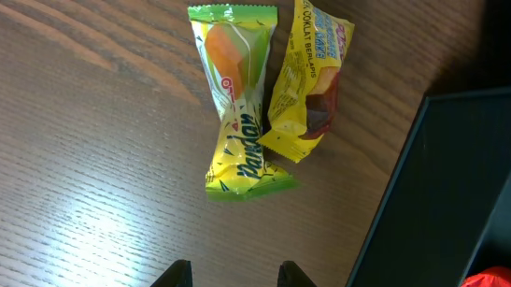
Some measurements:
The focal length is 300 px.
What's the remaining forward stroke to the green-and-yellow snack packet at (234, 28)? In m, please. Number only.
0.136
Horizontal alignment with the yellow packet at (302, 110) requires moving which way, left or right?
right
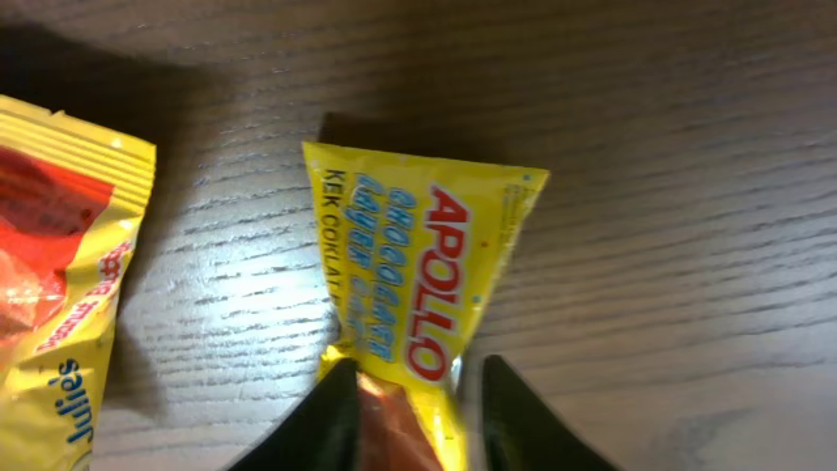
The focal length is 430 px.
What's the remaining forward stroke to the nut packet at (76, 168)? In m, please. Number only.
0.006
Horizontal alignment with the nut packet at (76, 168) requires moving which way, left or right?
left
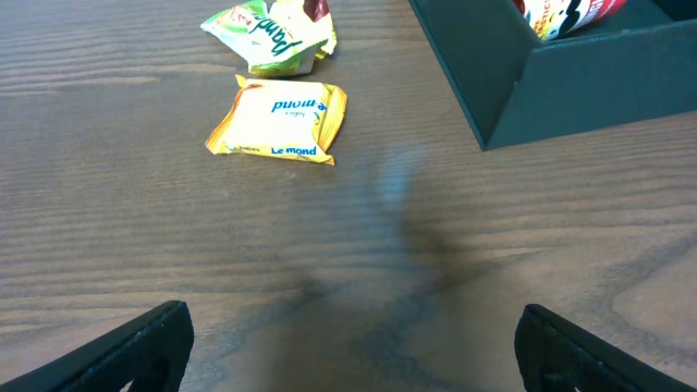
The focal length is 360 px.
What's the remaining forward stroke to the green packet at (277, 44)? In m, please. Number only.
0.187
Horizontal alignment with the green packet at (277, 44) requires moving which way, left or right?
left
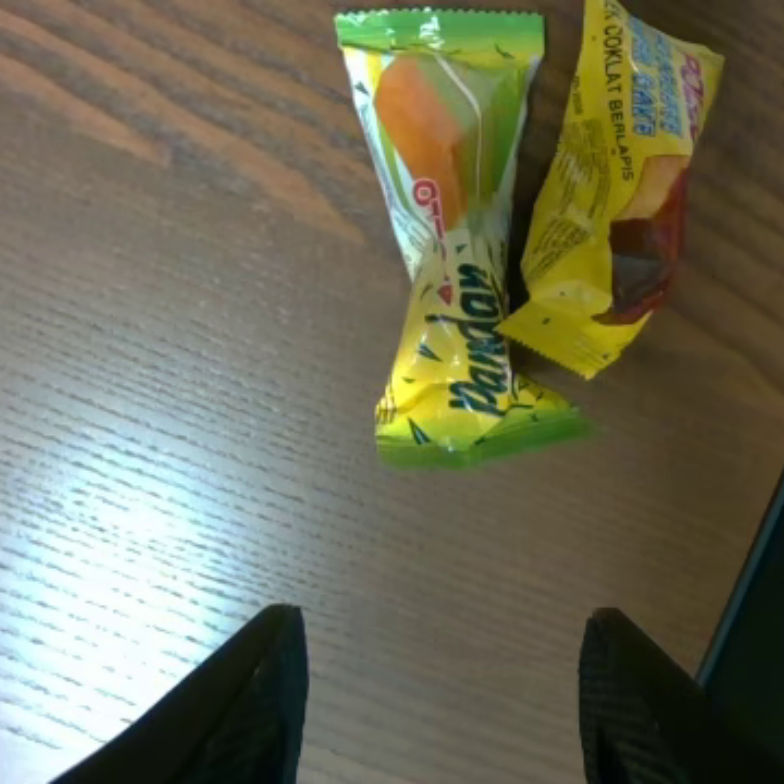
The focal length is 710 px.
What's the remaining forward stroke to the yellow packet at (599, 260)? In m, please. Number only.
0.108
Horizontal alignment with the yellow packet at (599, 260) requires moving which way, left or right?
right
